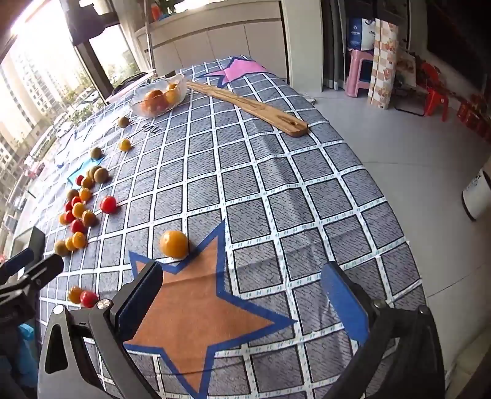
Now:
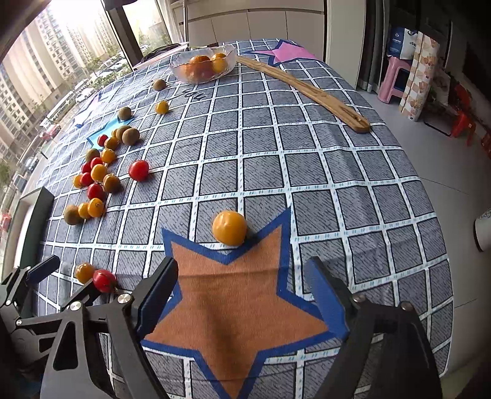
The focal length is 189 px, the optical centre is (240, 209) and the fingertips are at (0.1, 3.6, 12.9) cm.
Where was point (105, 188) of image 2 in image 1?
[84, 223]
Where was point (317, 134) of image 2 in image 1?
[253, 148]
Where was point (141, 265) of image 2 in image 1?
[115, 282]
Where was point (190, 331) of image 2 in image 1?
[155, 332]
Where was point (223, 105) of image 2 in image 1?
[174, 136]
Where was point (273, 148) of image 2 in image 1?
[212, 169]
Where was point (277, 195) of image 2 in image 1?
[214, 211]
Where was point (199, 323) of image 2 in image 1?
[161, 325]
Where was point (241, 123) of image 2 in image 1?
[187, 151]
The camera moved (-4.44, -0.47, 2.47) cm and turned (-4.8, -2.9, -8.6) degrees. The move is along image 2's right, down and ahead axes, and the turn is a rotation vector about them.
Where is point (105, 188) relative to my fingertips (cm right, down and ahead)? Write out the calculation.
Match in image 1: (84, 223)
Lens distortion: too large to triangulate
Depth by eye ≈ 17.2 cm
Right of the camera ≈ -15.2 cm
Down from the camera ≈ -2.4 cm
Offset = (right, down, depth) - fingertips = (-15.2, -2.4, 17.2) - (0.1, 3.6, 12.9) = (-15.3, -6.0, 4.3) cm
Would the fingertips close on that exact spot? no
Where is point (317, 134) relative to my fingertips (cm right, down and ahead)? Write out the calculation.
Match in image 1: (253, 148)
Lens distortion: too large to triangulate
Depth by eye ≈ 17.6 cm
Right of the camera ≈ 8.1 cm
Down from the camera ≈ -7.9 cm
Offset = (right, down, depth) - fingertips = (8.1, -7.9, 17.6) - (0.1, 3.6, 12.9) = (8.0, -11.5, 4.7) cm
Would the fingertips close on that exact spot? no
